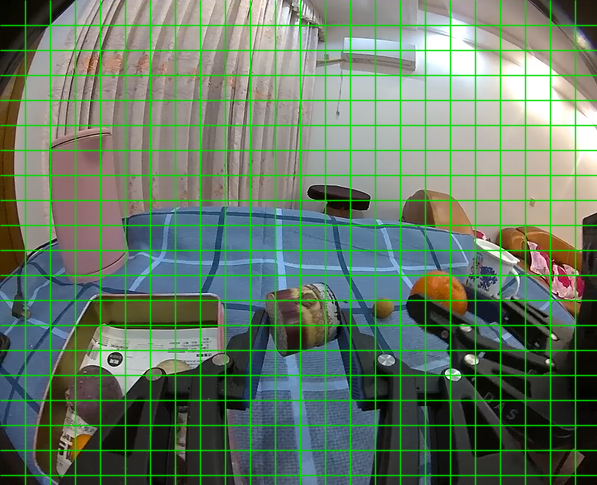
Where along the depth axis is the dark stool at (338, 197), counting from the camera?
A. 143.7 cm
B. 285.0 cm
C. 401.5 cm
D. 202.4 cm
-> D. 202.4 cm
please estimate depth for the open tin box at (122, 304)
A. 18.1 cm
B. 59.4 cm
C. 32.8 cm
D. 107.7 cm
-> A. 18.1 cm
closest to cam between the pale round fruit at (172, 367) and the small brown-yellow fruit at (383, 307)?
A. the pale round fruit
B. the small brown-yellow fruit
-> A. the pale round fruit
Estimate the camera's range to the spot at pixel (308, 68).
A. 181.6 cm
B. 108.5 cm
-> A. 181.6 cm
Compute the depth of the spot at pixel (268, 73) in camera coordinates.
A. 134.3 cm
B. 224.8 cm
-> A. 134.3 cm
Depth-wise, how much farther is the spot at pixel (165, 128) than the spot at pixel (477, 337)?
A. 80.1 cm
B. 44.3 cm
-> A. 80.1 cm
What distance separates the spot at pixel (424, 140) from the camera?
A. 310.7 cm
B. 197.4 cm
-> B. 197.4 cm
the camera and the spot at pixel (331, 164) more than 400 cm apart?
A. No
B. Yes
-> A. No
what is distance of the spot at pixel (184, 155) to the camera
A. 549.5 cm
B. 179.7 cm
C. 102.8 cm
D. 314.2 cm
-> C. 102.8 cm
